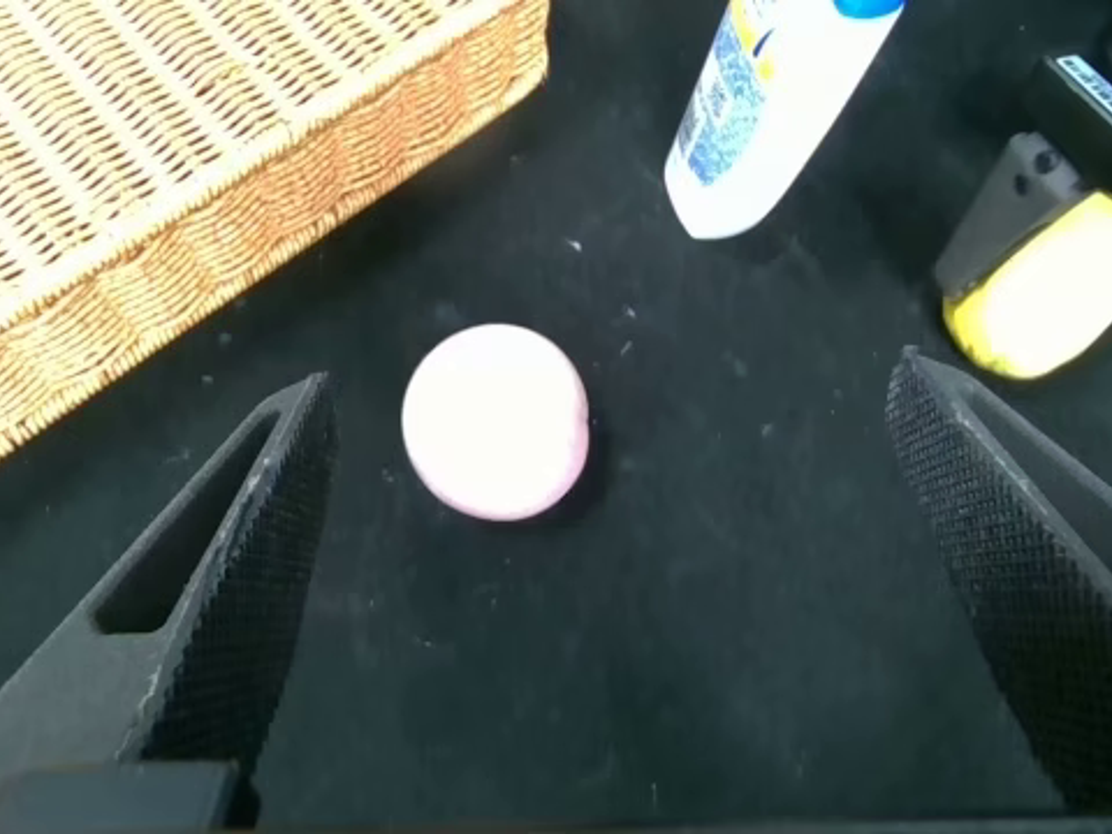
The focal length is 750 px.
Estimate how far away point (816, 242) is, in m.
0.331
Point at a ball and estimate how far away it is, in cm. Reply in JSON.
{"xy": [496, 418], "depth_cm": 25.4}
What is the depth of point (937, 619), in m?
0.286
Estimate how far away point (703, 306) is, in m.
0.315
